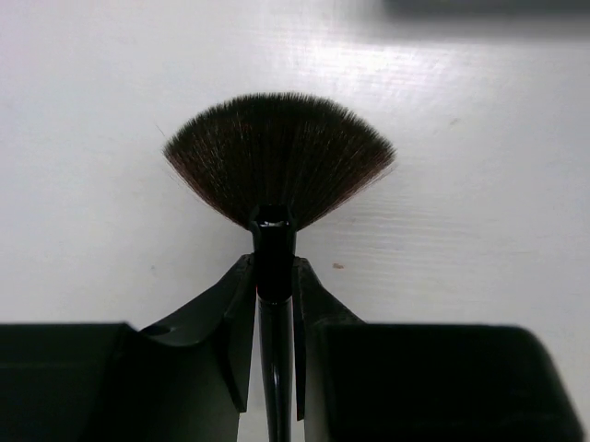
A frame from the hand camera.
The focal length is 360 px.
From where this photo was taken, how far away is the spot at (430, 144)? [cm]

19.9 centimeters

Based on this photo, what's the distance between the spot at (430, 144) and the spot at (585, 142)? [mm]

82 millimeters

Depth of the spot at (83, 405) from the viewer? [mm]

33 millimeters

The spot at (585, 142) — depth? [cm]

19.3 centimeters

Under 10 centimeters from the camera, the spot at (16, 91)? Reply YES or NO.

NO

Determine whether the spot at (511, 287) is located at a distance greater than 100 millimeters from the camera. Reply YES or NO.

YES

